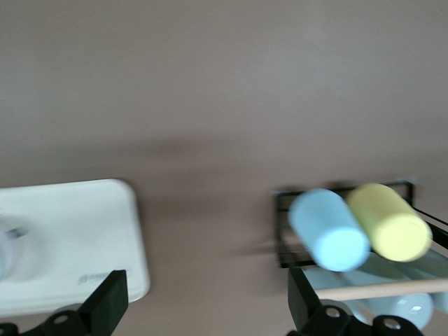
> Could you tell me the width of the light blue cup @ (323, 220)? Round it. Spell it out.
Seven centimetres
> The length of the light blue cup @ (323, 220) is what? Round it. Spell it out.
Twelve centimetres
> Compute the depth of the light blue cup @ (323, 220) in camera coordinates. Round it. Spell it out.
Thirty-two centimetres
